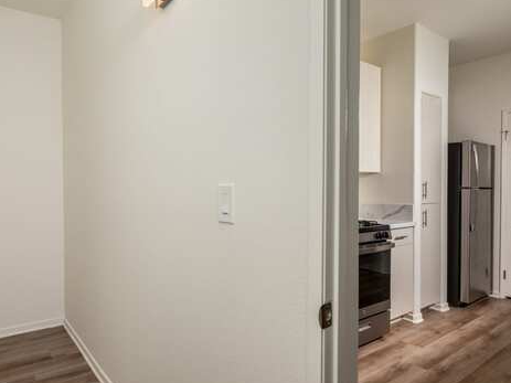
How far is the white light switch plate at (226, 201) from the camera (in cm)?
123.9
